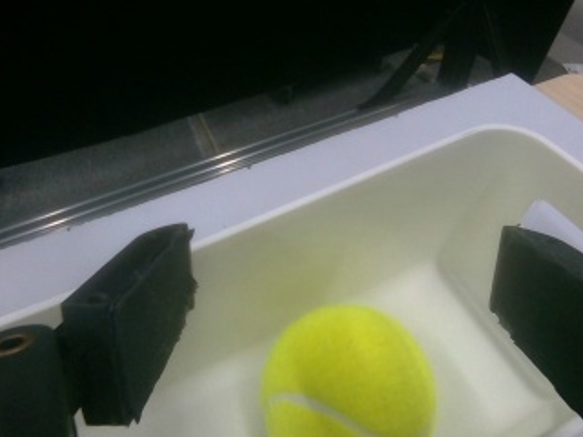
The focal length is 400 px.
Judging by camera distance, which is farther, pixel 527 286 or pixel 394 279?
pixel 394 279

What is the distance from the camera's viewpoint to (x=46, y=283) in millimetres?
231

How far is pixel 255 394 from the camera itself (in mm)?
190

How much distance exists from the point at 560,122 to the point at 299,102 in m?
1.238

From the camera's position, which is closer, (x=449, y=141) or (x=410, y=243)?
(x=449, y=141)

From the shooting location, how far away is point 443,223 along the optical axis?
197 mm

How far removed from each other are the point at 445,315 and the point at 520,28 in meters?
1.246

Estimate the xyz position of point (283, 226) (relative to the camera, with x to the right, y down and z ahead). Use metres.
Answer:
(-0.003, 0.003, 0.143)

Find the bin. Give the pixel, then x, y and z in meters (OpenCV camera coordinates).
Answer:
(348, 203), at (0.022, -0.006, 0.151)

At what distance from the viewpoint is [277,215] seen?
0.138 meters

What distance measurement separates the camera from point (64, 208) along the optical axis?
1120mm

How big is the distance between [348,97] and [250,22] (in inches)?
23.16

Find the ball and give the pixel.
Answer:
[352,377]

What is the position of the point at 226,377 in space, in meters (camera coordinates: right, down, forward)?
(-0.031, 0.077, 0.193)

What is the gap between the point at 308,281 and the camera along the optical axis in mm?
176

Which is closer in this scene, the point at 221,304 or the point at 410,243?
the point at 221,304

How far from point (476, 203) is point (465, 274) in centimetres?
4.4

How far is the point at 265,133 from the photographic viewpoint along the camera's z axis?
1372mm

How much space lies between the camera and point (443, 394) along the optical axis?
186 mm
